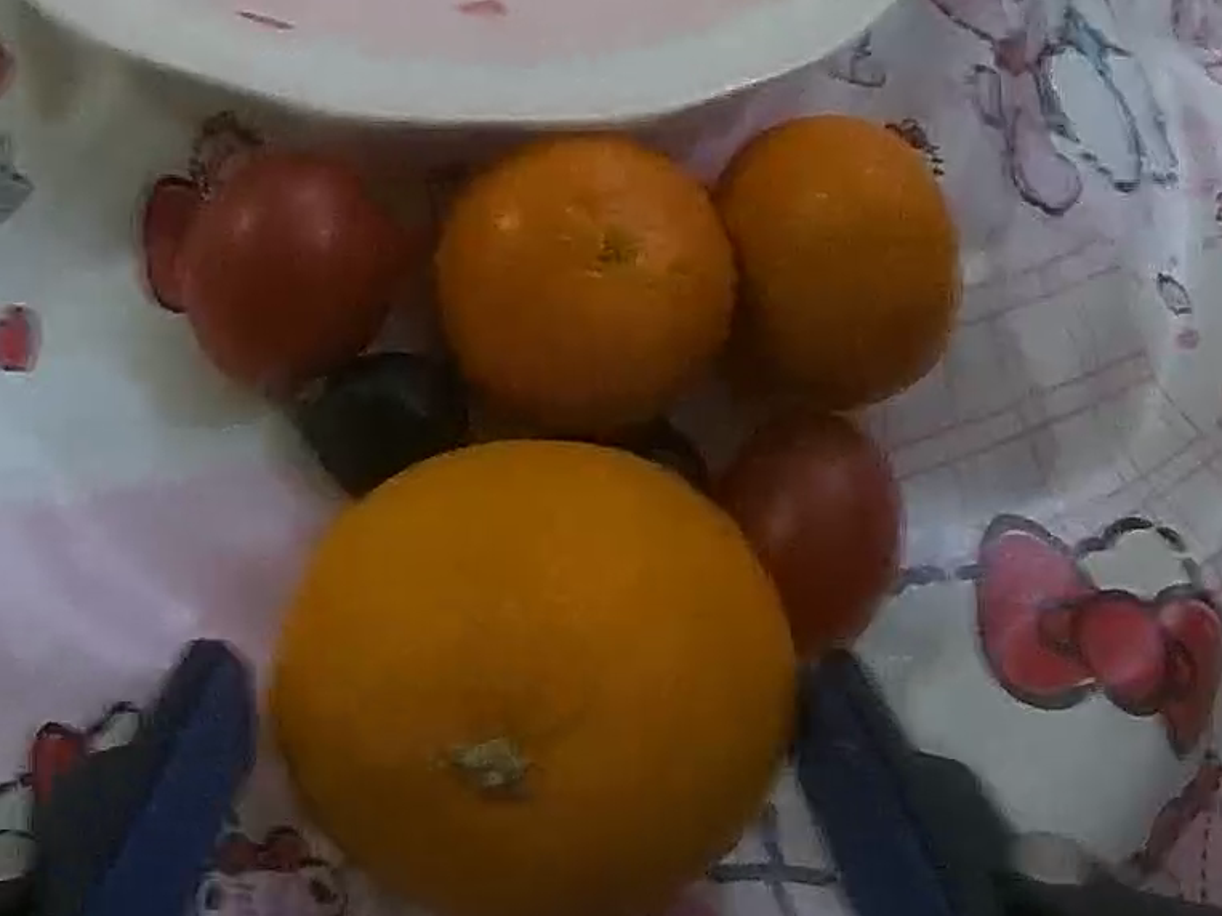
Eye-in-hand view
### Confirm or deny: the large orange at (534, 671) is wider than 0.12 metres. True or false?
false

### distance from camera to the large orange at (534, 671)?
about 0.095 metres

